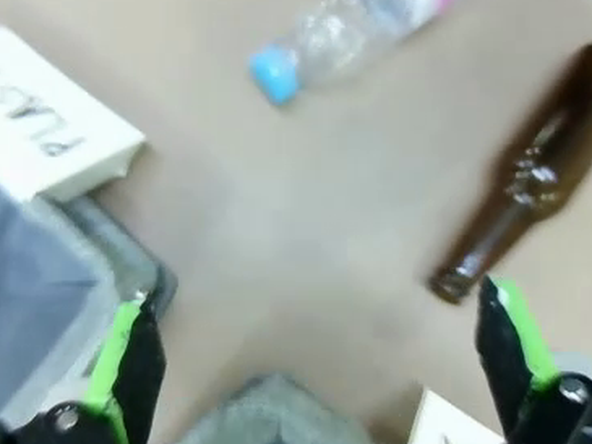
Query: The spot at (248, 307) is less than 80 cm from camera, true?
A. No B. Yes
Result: B.
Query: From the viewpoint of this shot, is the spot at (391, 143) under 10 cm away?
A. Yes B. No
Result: B.
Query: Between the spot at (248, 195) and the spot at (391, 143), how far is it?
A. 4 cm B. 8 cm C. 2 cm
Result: B.
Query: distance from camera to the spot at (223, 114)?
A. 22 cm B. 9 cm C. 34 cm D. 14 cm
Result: C.
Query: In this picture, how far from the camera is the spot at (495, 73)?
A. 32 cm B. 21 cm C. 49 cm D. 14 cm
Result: A.
